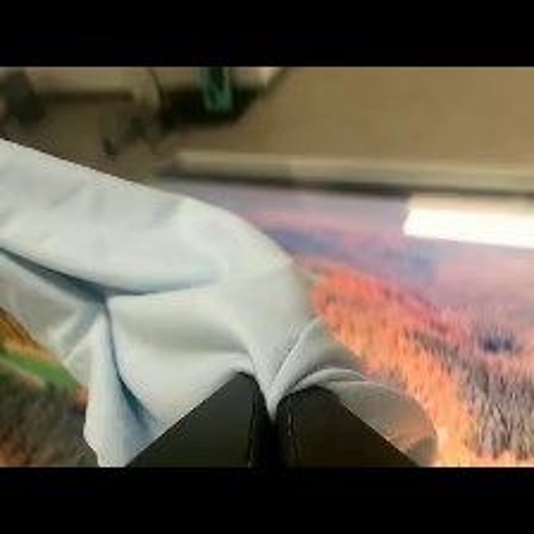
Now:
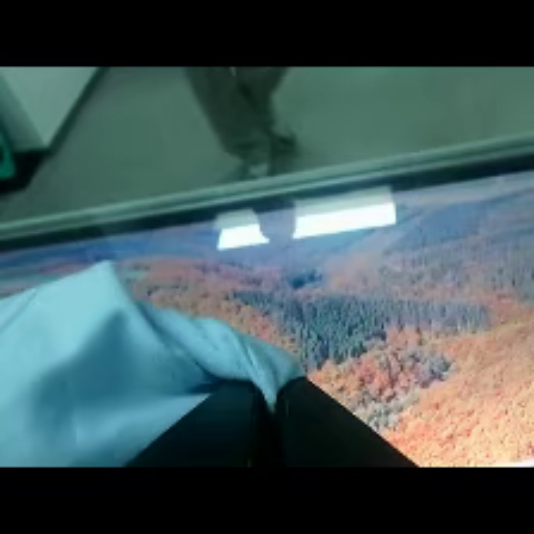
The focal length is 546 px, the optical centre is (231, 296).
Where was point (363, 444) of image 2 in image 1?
on the gripper
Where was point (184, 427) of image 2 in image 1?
on the gripper
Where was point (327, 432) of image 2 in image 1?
on the gripper
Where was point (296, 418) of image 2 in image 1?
on the gripper
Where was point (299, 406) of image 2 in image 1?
on the gripper
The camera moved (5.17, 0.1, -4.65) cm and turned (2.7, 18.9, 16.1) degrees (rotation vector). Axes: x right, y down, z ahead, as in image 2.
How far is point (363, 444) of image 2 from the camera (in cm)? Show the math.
Match in image 1: it moves with the camera, so can't triangulate
Depth by eye ~ 10.7 cm
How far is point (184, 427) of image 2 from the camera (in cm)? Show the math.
Match in image 1: it moves with the camera, so can't triangulate
Depth by eye ~ 11.5 cm
